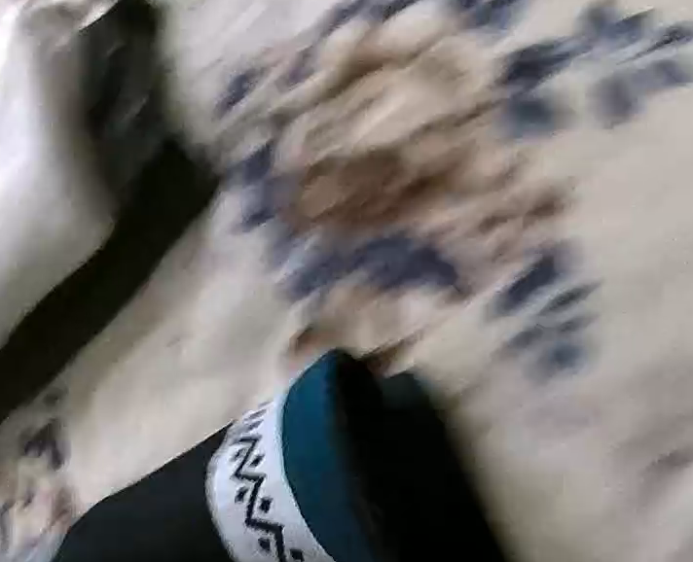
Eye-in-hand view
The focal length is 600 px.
<question>Give me the direct distance from the surface at (x=679, y=257) to the surface at (x=69, y=220).</question>
<answer>The surface at (x=679, y=257) and the surface at (x=69, y=220) sit about 27.6cm from each other.</answer>
<question>Need to know the nearer one: the surface at (x=86, y=415) or the surface at (x=587, y=371).</question>
<answer>When the surface at (x=86, y=415) and the surface at (x=587, y=371) are compared by distance to the camera, the closer is the surface at (x=587, y=371).</answer>
<question>For this image, determine the depth of the surface at (x=483, y=39).</question>
<answer>Seen from the camera, the surface at (x=483, y=39) lies at a depth of 23.1cm.</answer>
<question>Roughly how far is the surface at (x=483, y=39) from the surface at (x=86, y=415) in the actual scene?</question>
<answer>In the real scene, the surface at (x=483, y=39) and the surface at (x=86, y=415) are separated by 28.0cm, point to point.</answer>
